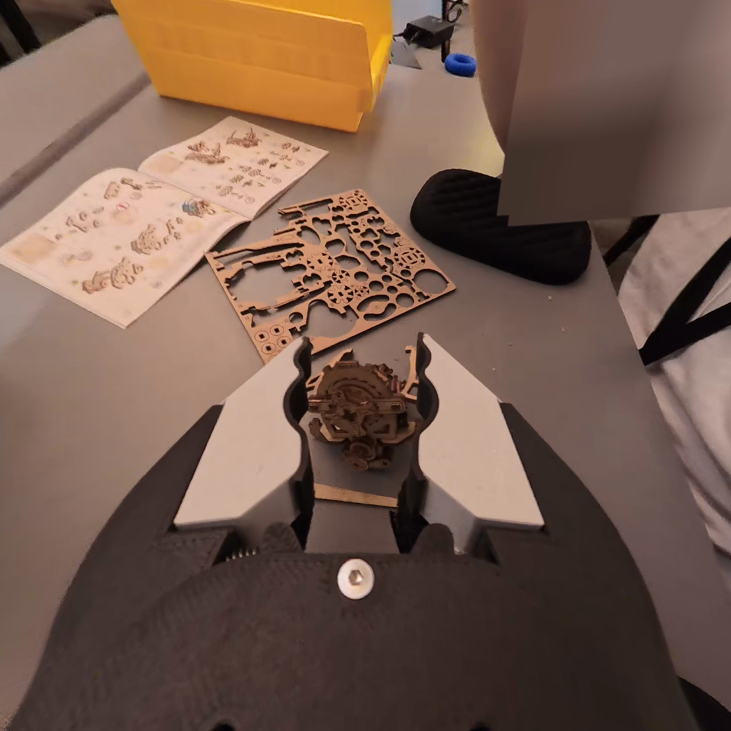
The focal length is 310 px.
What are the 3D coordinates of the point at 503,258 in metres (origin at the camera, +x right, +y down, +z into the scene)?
(0.132, -0.102, 0.293)

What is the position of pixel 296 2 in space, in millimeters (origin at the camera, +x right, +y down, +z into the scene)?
(-100, -523, 442)

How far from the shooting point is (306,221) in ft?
1.00

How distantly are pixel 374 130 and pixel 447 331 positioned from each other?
33.3 cm

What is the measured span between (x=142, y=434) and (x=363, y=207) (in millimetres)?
283

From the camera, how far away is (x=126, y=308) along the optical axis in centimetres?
23.5

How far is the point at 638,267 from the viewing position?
30.0 centimetres

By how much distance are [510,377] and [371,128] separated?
15.27 inches

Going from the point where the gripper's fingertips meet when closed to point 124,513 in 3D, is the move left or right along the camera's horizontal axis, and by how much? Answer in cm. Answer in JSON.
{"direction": "left", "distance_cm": 5.0}

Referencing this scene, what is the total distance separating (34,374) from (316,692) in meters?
0.27

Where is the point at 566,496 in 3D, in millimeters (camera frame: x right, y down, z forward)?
(43, 28, 66)

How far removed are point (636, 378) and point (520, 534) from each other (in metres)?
0.27

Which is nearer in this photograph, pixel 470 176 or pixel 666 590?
pixel 666 590

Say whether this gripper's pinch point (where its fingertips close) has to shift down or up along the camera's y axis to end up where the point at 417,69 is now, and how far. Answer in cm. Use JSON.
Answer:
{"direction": "up", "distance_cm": 50.1}

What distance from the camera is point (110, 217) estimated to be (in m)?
0.27

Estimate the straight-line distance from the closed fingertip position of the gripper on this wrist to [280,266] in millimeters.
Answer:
161

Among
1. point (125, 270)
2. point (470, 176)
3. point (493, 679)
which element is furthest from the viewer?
point (470, 176)

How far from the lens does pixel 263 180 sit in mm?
329

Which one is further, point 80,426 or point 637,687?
point 80,426

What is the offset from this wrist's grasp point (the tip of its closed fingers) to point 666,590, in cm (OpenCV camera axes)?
(17.6, 14.6, 2.6)

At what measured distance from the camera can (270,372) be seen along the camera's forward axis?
10.7 cm

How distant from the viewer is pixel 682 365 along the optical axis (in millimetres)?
230

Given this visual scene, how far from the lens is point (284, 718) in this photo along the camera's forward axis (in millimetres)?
38

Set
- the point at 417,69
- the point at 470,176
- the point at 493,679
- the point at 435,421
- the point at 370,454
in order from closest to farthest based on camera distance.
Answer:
the point at 493,679
the point at 435,421
the point at 370,454
the point at 470,176
the point at 417,69

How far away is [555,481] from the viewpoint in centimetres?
7.0

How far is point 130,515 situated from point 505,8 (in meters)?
0.39

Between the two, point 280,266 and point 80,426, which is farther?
point 280,266
